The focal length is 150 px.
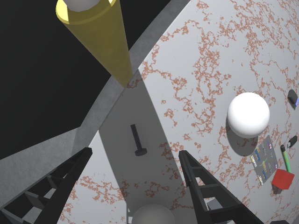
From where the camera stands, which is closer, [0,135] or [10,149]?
[0,135]

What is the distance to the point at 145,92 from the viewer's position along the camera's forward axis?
0.571 ft

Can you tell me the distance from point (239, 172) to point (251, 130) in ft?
0.320

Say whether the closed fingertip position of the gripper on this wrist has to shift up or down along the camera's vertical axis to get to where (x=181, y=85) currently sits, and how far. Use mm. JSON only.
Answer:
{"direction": "up", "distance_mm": 62}

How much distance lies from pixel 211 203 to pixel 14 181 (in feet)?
5.864

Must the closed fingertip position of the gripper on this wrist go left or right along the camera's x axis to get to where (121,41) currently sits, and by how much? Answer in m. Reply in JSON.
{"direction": "left", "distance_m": 0.043}

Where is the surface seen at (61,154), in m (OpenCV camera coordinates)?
(-0.693, 0.335, 1.006)

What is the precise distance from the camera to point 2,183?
0.961 m

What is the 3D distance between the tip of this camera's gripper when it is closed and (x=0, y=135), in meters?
0.416

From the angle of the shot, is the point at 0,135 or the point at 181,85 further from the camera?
the point at 0,135

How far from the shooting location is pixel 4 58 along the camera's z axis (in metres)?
0.178

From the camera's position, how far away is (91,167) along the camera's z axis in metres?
0.174

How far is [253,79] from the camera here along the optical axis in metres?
0.184

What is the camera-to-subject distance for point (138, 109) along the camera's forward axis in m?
0.175

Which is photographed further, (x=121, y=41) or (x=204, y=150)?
(x=121, y=41)

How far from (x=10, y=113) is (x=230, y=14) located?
0.523 metres

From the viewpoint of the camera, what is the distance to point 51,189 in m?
1.012

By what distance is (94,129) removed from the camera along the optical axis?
1.016 metres

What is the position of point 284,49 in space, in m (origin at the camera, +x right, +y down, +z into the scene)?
(0.262, -0.122, 0.188)

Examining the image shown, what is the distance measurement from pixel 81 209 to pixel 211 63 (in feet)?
0.924

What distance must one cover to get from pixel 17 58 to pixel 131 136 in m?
0.296

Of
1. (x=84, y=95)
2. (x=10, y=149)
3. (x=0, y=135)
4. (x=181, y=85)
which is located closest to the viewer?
(x=181, y=85)

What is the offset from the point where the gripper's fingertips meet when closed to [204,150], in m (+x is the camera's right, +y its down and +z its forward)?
(0.084, 0.021, 0.080)

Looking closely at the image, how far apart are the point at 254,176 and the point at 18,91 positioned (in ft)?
1.759

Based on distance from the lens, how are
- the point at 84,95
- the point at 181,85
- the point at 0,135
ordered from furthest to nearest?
the point at 84,95 → the point at 0,135 → the point at 181,85

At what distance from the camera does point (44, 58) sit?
0.300 m

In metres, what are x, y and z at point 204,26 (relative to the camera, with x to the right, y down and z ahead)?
(0.077, -0.120, 0.175)
